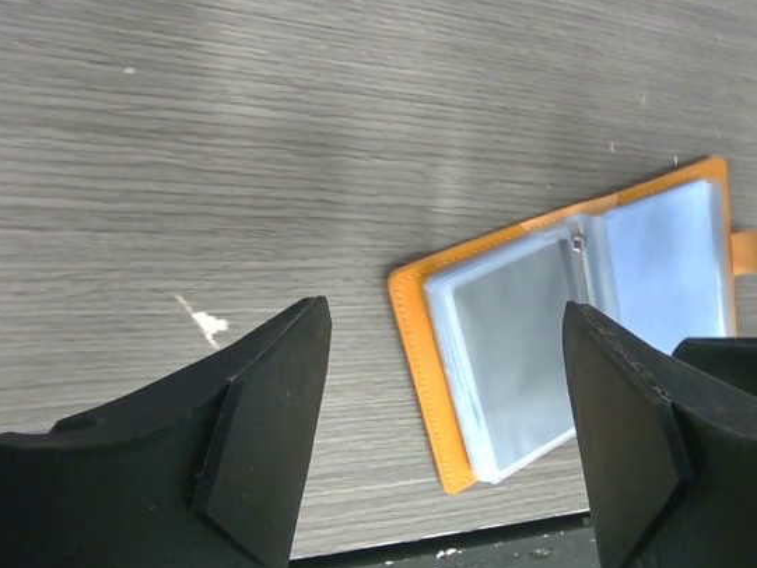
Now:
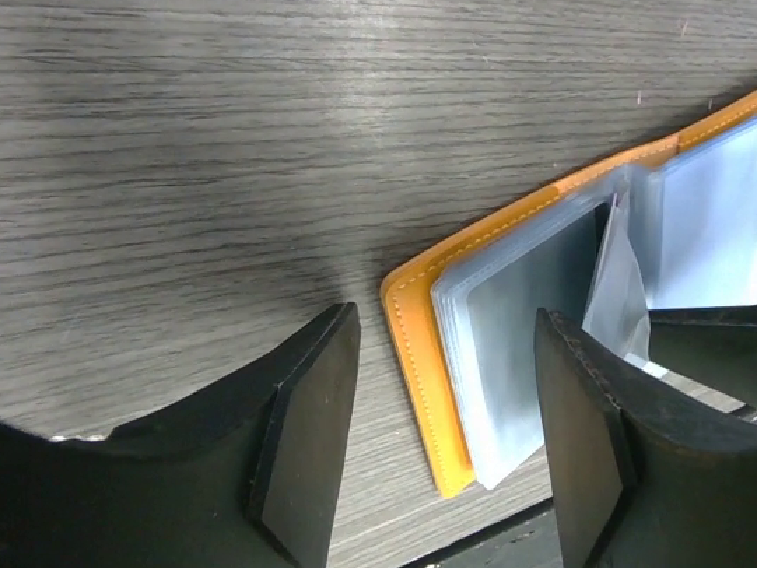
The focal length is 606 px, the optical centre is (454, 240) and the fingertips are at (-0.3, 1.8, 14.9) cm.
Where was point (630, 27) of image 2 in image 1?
[598, 95]
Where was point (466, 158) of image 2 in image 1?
[464, 181]
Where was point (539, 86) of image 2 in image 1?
[532, 127]
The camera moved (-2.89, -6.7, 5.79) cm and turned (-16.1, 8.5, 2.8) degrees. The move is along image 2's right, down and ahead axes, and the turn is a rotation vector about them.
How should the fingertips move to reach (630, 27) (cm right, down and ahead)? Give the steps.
Same point in image 1: (598, 95)
Lens distortion: small
With the camera's turn undone = (598, 95) rotated by (16.1, -8.5, -2.8) degrees = (504, -103)
Disparity in y = -103 - 27 = -130 px
Pixels from centre = -103 - 240 = -343 px
Depth = (focal length * move down - pixels from centre * move ahead) / disparity = (606 * (-6.7) - (-343) * 5.79) / (-130) = (-4060.2 - (-1985.97)) / (-130) = -2074.23 / (-130) = 16.0 cm
Right of the camera = (x - centre x) * depth / focal length = (630 - 454) * 16.0 / 606 = 4.6 cm
Down from the camera = (y - centre y) * depth / focal length = (27 - 240) * 16.0 / 606 = -5.6 cm
From the fingertips = (right, down, depth) - fingertips = (4.6, -5.6, 16.0) - (-0.3, 1.8, 14.9) = (4.9, -7.4, 1.1) cm
Between the fingers? no
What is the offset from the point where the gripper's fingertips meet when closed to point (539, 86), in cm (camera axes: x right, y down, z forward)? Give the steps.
Same point in image 1: (532, 127)
Lens distortion: small
With the camera's turn undone = (532, 127) rotated by (16.1, -8.5, -2.8) degrees = (434, -65)
Disparity in y = -65 - 86 = -151 px
Pixels from centre = -65 - 240 = -305 px
Depth = (focal length * move down - pixels from centre * move ahead) / disparity = (606 * (-6.7) - (-305) * 5.79) / (-151) = (-4060.2 - (-1765.95)) / (-151) = -2294.25 / (-151) = 15.2 cm
Right of the camera = (x - centre x) * depth / focal length = (539 - 454) * 15.2 / 606 = 2.1 cm
Down from the camera = (y - centre y) * depth / focal length = (86 - 240) * 15.2 / 606 = -3.9 cm
From the fingertips = (right, down, depth) - fingertips = (2.1, -3.9, 15.2) - (-0.3, 1.8, 14.9) = (2.4, -5.7, 0.3) cm
Between the fingers? no
